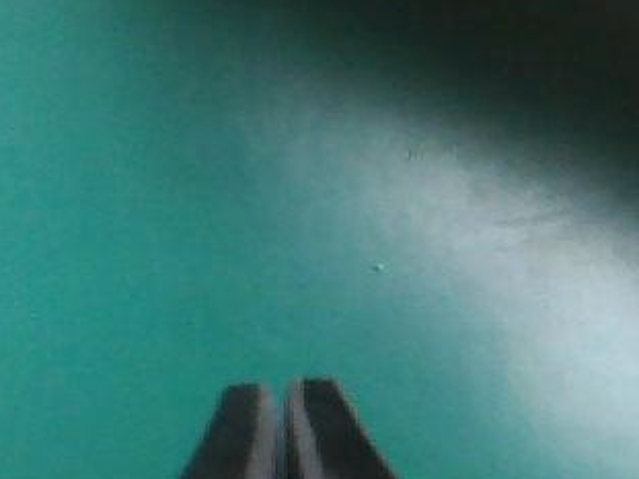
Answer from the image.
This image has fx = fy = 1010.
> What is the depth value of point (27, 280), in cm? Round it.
19 cm
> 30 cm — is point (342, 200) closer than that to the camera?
Yes
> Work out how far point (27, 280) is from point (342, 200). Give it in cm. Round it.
6 cm
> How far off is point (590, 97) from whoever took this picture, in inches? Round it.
7 in
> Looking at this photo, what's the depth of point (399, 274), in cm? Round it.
18 cm
